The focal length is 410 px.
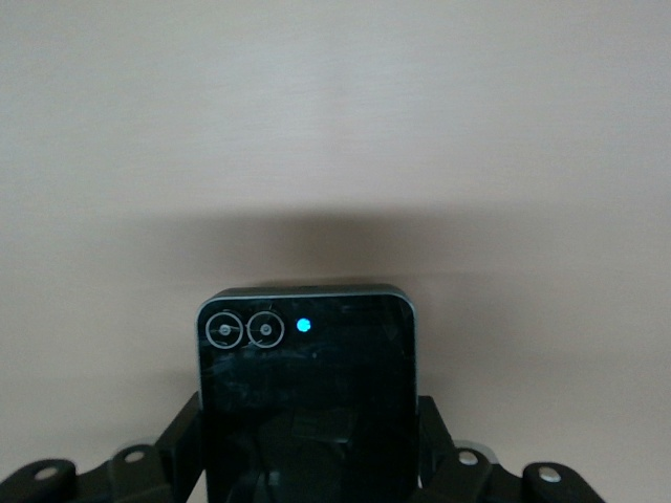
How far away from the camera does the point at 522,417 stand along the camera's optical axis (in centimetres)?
19.3

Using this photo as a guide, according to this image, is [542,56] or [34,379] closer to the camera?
[542,56]

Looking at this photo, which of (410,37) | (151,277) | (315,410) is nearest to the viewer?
(315,410)

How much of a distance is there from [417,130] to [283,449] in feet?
0.421

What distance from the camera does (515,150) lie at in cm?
16.5

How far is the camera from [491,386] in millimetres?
189

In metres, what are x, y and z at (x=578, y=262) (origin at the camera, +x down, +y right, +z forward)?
(0.003, 0.104, 0.176)

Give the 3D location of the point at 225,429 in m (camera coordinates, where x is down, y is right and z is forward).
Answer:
(0.058, -0.038, 0.135)

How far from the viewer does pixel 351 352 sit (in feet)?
0.434

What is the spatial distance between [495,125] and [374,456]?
0.436 feet

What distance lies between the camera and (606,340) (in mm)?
184

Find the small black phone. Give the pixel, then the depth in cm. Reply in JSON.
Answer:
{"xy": [307, 405], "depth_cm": 13.3}

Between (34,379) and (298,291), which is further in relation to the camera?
(34,379)

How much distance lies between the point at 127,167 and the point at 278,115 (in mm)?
66

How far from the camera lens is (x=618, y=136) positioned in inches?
6.46

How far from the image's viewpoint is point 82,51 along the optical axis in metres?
0.156

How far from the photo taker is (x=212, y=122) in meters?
0.162

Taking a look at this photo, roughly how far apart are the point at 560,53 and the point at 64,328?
0.239 meters
